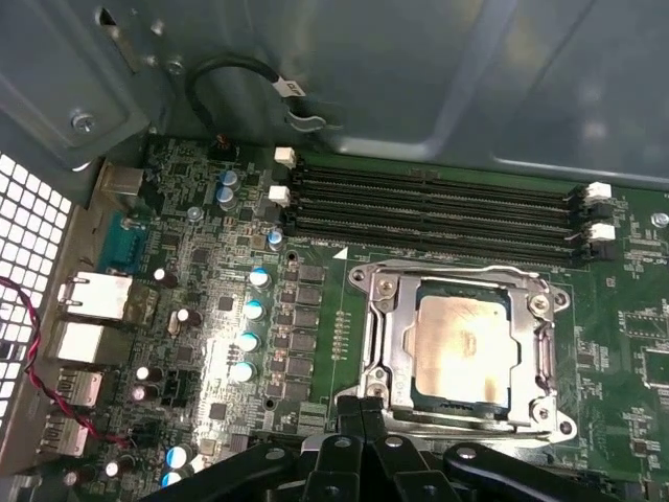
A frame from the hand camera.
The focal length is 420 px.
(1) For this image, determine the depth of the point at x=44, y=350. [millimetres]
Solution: 153 millimetres
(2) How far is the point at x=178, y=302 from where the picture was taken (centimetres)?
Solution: 18.8 centimetres
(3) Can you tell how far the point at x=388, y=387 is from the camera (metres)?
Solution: 0.175 metres
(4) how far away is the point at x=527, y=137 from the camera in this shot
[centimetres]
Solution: 18.5 centimetres
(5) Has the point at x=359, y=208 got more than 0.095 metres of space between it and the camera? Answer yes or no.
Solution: Yes
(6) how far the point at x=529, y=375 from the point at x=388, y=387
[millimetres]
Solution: 60 millimetres
